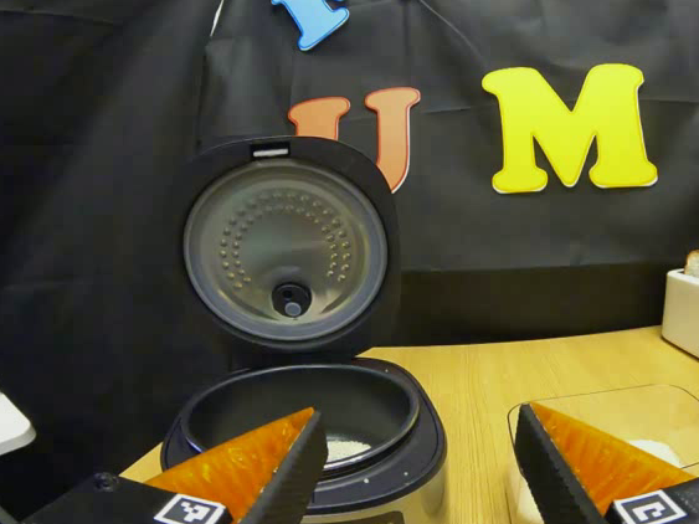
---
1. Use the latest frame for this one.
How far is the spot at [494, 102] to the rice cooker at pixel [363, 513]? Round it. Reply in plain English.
The rice cooker at pixel [363, 513] lies at a distance from the spot at [494, 102] of about 78 cm.
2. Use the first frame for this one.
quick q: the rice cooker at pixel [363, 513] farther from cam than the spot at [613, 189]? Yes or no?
no
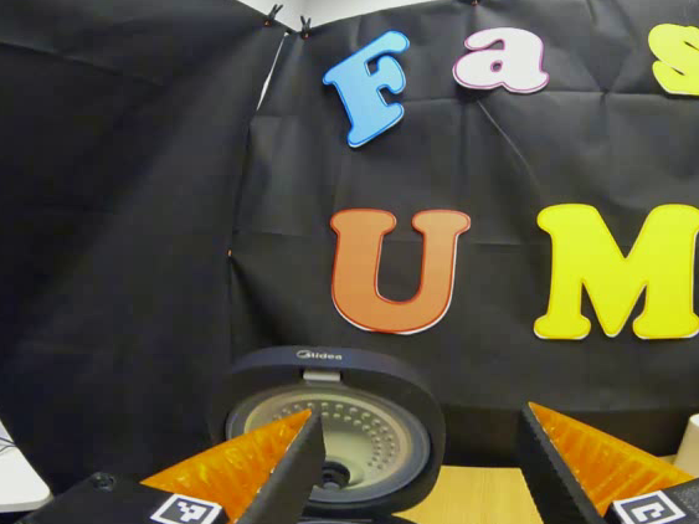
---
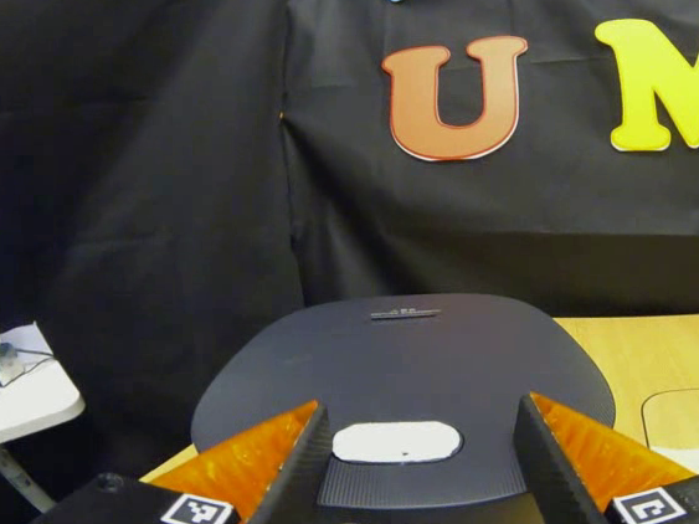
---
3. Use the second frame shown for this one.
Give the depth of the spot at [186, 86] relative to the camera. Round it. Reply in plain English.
In camera coordinates, the spot at [186, 86] has a depth of 87 cm.
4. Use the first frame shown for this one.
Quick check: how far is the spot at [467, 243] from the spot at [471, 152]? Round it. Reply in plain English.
The actual distance between the spot at [467, 243] and the spot at [471, 152] is close to 21 cm.
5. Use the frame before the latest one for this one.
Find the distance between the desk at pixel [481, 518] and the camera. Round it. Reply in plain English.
From where the picture was taken, the desk at pixel [481, 518] is about 50 cm away.
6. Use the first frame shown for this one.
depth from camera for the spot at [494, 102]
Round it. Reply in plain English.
The spot at [494, 102] lies at roughly 68 cm from the camera.
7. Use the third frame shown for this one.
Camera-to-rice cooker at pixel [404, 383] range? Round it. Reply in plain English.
The estimated depth of the rice cooker at pixel [404, 383] from the camera is 18 cm.
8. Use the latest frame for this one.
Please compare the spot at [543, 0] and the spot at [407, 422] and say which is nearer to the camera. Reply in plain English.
In the depth comparison of the spot at [543, 0] and the spot at [407, 422], the closer one is the spot at [407, 422].
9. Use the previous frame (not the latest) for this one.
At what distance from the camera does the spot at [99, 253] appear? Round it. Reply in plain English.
From where the picture was taken, the spot at [99, 253] is about 75 cm away.
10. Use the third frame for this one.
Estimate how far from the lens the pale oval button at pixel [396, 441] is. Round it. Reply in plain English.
The pale oval button at pixel [396, 441] lies at roughly 14 cm from the camera.
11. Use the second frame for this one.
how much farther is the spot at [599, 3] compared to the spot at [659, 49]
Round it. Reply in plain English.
Relative to the spot at [659, 49], the spot at [599, 3] is further back by 8 cm.
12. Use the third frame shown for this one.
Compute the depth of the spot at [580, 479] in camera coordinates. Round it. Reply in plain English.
The spot at [580, 479] appears at a camera distance of 8 cm.
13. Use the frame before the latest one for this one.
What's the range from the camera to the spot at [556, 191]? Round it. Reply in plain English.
The distance between the lens and the spot at [556, 191] is 66 cm.
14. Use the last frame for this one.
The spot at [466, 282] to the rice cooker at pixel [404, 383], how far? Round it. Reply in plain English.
As the crow flies, the spot at [466, 282] to the rice cooker at pixel [404, 383] is 61 cm.
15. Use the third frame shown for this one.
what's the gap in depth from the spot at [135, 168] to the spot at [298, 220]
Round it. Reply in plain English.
The range offset of the spot at [298, 220] beyond the spot at [135, 168] is 18 cm.
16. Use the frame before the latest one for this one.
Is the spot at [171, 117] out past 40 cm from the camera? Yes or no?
yes
